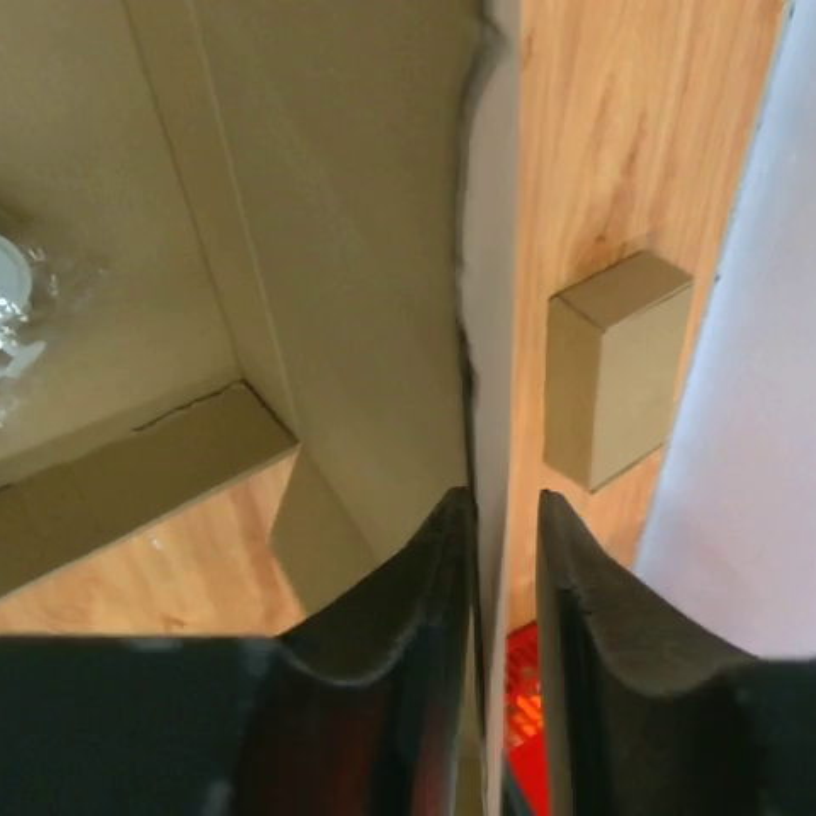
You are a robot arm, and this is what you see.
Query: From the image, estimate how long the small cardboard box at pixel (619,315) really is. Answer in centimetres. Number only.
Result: 19.2
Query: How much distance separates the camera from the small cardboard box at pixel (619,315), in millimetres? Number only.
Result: 513
